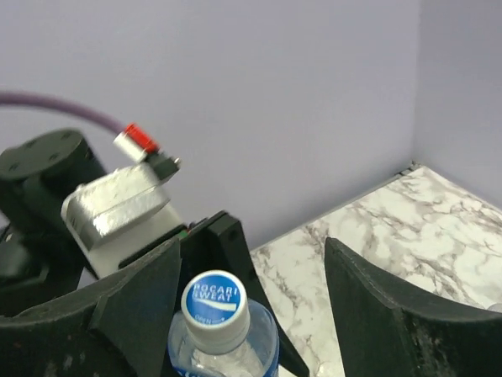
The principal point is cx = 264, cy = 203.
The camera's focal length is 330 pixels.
Query: Using camera axes x right, y down, z forward, what displacement in m would take the gripper's fingertips to the blue-labelled bottle?
Result: -0.012, 0.039, -0.006
